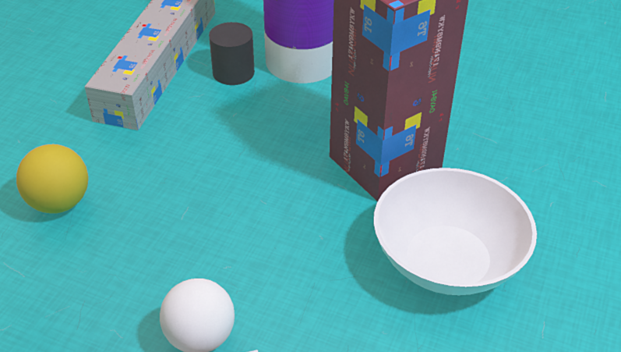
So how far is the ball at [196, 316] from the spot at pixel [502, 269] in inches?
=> About 9 in, straight-line.
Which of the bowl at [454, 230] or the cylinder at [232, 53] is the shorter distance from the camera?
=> That's the bowl.
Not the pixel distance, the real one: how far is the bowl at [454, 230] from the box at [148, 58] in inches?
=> It's about 13 in.
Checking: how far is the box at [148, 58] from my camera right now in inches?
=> 30 in from the camera.
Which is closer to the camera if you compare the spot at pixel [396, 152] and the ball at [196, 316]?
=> The ball at [196, 316] is closer to the camera.
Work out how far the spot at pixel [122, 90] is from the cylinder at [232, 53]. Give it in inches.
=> Somewhere around 4 in.
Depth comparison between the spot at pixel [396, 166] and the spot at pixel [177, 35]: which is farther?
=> The spot at pixel [177, 35] is the more distant one.
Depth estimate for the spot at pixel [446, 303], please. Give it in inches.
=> Looks like 24 in.
